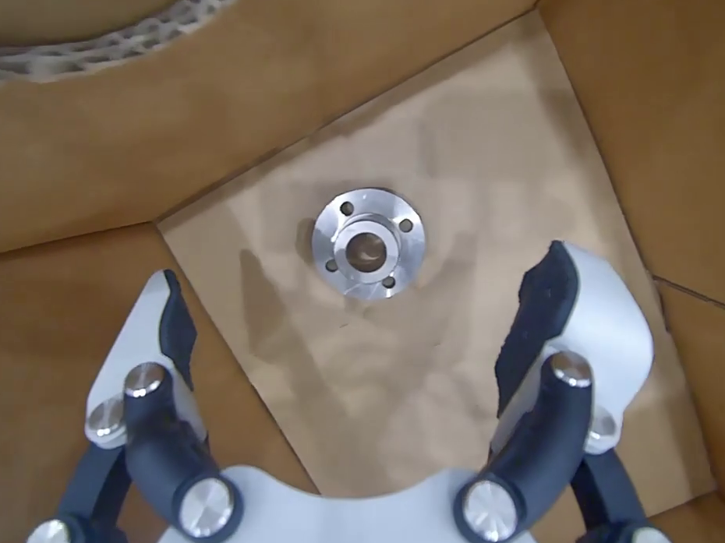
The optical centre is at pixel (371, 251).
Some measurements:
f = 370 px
(1) Assuming the axes x right, y down, z forward, what is the location of the metal flange in inches relative to the camera?
Solution: 0.2, 0.0, 7.2
